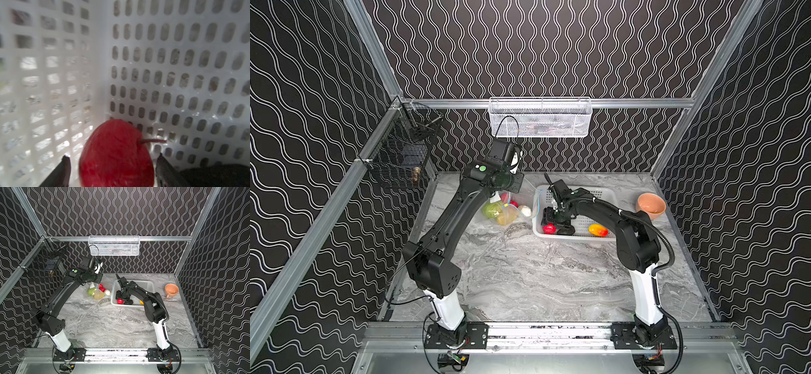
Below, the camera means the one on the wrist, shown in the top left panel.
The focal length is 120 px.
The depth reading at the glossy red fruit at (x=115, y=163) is 0.08 m.
